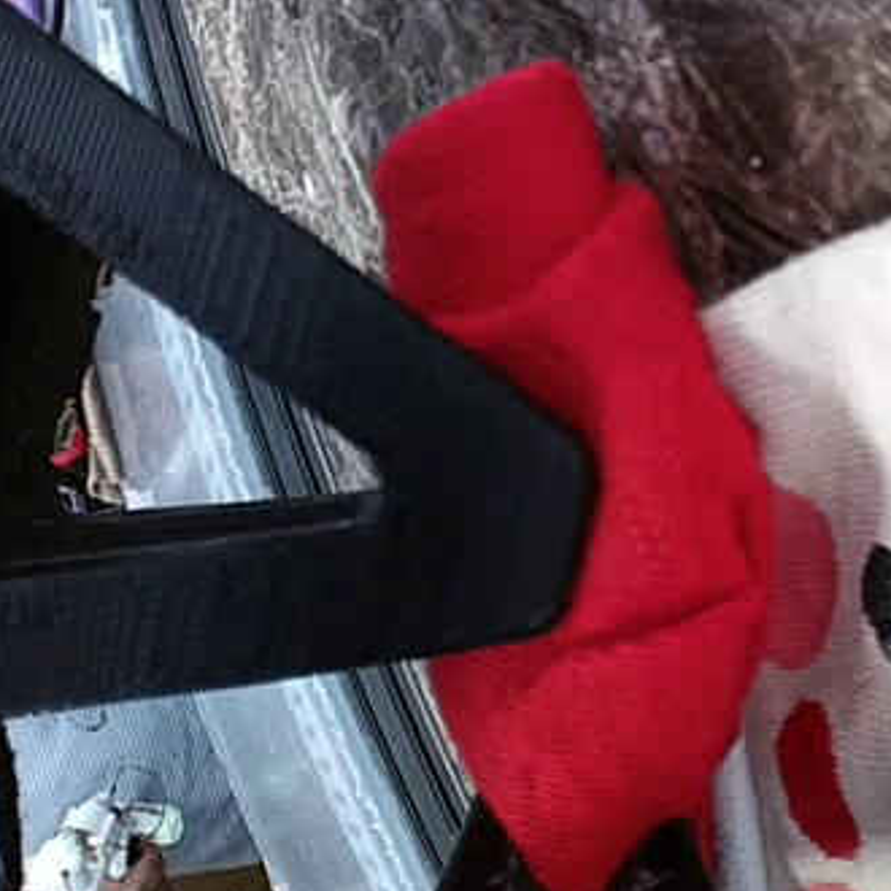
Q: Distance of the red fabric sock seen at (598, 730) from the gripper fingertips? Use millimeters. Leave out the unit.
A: 37
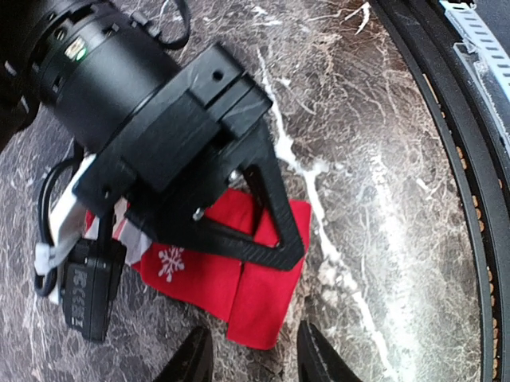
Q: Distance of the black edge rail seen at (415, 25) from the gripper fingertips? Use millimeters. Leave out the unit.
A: 277
